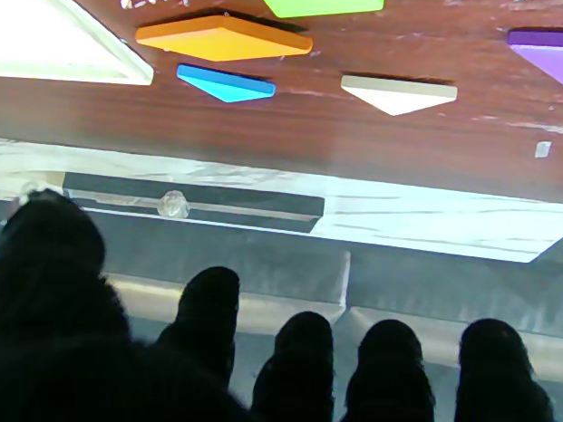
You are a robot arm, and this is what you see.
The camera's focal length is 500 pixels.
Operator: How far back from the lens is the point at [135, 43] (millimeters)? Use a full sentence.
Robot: Looking through the camera, the point at [135, 43] is about 289 millimeters away.
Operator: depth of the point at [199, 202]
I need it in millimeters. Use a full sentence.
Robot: The camera sees the point at [199, 202] at a depth of 671 millimeters.
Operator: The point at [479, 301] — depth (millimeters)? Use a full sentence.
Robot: Judging by eye, the point at [479, 301] is 604 millimeters from the camera.
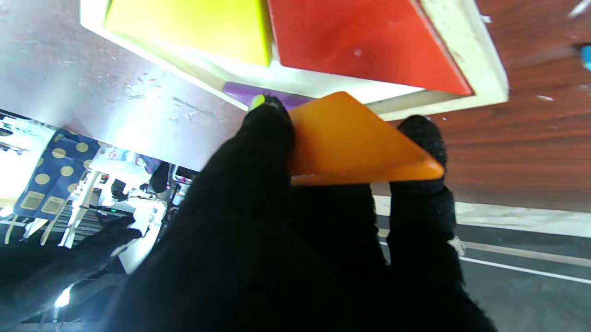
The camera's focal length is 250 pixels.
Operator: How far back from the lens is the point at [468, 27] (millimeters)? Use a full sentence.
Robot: Looking through the camera, the point at [468, 27] is about 89 millimeters away.
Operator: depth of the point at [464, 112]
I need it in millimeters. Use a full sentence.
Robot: The camera sees the point at [464, 112] at a depth of 159 millimeters.
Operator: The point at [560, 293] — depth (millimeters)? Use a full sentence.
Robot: Judging by eye, the point at [560, 293] is 301 millimeters from the camera.
